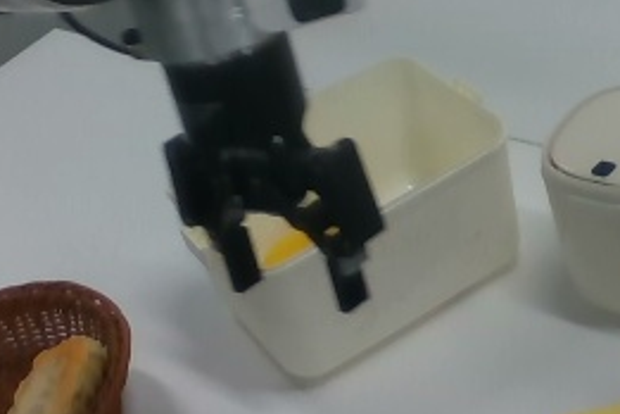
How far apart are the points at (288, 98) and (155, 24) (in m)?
0.09
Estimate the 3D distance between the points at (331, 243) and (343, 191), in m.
0.04
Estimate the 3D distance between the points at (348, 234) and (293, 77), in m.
0.09
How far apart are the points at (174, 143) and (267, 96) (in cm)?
10.1
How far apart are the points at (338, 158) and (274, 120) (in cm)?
4.2
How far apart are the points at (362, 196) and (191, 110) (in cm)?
10.7
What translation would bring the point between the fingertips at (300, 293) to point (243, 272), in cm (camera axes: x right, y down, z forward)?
-3.7, -1.0, 2.3
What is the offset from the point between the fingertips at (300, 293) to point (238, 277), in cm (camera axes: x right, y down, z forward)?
-4.0, -0.8, 2.0
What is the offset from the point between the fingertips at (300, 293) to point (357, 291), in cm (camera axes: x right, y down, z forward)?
3.6, -0.7, -4.4
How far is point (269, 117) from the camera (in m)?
0.80
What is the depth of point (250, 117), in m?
0.80
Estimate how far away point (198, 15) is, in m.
0.77
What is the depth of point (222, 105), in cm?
79.3
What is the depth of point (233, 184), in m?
0.84
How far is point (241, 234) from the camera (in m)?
0.90
